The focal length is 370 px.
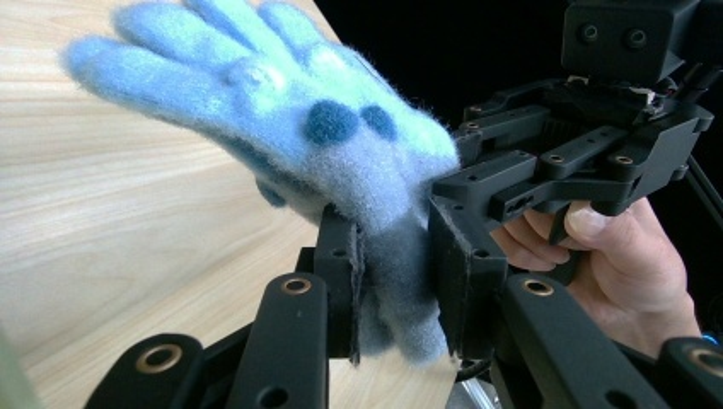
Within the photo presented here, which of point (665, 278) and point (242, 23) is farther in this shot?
point (665, 278)

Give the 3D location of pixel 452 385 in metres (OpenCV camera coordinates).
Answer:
(0.093, 0.184, 0.375)

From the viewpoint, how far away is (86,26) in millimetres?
262

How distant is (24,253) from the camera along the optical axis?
0.18 metres

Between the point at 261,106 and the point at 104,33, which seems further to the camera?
the point at 104,33

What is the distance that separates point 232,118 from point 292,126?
0.043 feet

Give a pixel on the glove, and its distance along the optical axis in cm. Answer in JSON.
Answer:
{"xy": [282, 111], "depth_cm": 8.5}

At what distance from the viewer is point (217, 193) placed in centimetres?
27.5

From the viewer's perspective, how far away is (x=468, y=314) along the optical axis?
2.72 inches

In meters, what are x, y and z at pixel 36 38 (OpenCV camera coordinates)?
(-0.205, -0.105, 0.232)

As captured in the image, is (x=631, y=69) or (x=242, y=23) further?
(x=631, y=69)

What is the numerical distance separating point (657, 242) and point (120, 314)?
0.904 feet

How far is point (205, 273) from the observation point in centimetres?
23.9

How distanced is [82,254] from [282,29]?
0.17 meters

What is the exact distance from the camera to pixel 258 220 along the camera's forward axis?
11.48 inches

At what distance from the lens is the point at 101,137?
0.23 metres

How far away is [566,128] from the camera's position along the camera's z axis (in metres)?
0.17

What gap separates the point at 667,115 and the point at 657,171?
2.5 cm
